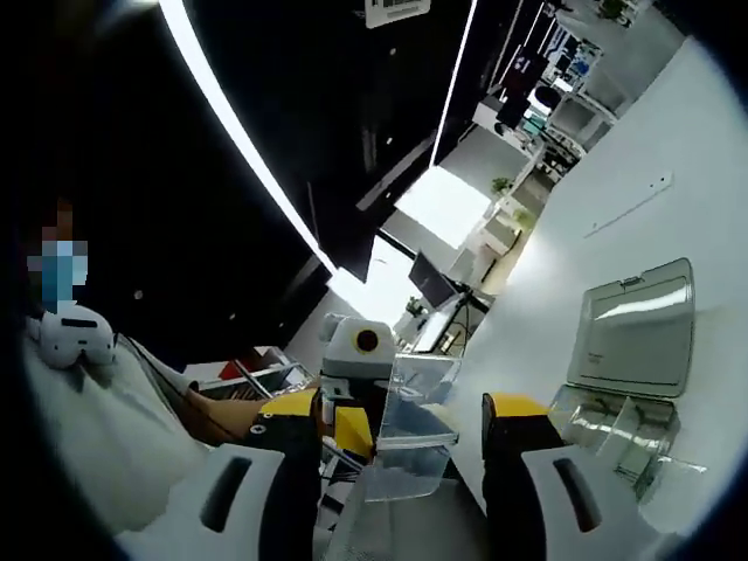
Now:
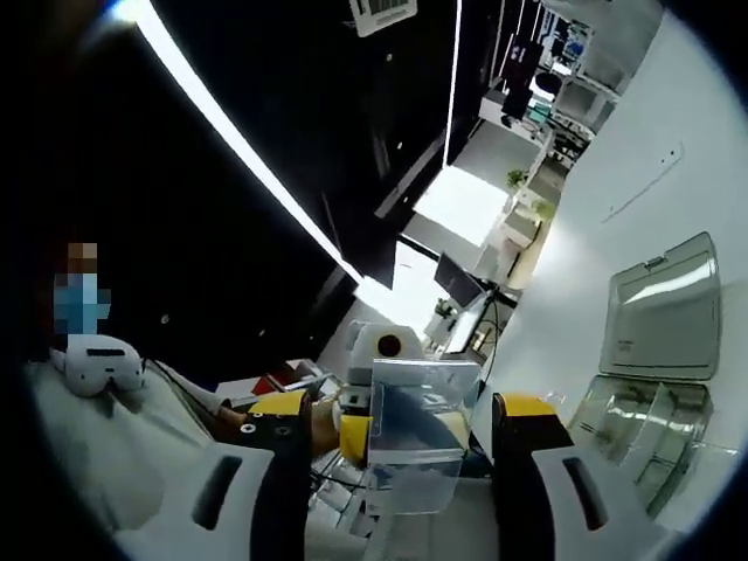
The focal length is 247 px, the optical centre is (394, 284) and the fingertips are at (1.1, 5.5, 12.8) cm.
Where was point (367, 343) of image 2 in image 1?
[346, 336]
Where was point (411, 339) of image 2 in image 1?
[387, 335]
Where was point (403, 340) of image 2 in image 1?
[380, 336]
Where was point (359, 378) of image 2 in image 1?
[339, 370]
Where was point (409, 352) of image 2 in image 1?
[385, 348]
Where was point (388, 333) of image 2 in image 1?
[366, 328]
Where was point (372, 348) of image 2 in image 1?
[350, 342]
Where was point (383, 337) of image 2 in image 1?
[362, 331]
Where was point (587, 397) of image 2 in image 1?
[552, 407]
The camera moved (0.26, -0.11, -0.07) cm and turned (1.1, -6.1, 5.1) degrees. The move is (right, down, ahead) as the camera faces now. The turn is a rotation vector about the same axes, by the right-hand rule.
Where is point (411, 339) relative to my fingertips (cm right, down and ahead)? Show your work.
Same point in image 1: (387, 335)
Lens distortion: small
Corrected for the turn = (387, 335) rotated by (-1.1, 6.1, -5.1) degrees = (418, 339)
Parallax in x = 418 - 411 = 7 px, too small to triangulate
Depth by eye ≈ 23.7 cm
Right of the camera = (x - centre x) · depth / focal length = (411 - 394) · 23.7 / 247 = 1.6 cm
Down from the camera = (y - centre y) · depth / focal length = (339 - 284) · 23.7 / 247 = 5.3 cm
Offset = (right, down, depth) - fingertips = (1.6, 5.3, 23.7) - (1.1, 5.5, 12.8) = (0.5, -0.2, 10.9) cm
Would the fingertips close on that exact spot? no
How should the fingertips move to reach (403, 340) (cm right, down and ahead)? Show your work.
Same point in image 1: (380, 336)
Lens distortion: small
Corrected for the turn = (380, 336) rotated by (-1.1, 6.1, -5.1) degrees = (411, 341)
Parallax in x = 411 - 403 = 8 px, too small to triangulate
Depth by eye ≈ 23.6 cm
Right of the camera ≈ 0.9 cm
Down from the camera ≈ 5.5 cm
Offset = (right, down, depth) - fingertips = (0.9, 5.5, 23.6) - (1.1, 5.5, 12.8) = (-0.2, 0.0, 10.8) cm
Would the fingertips close on that exact spot? no
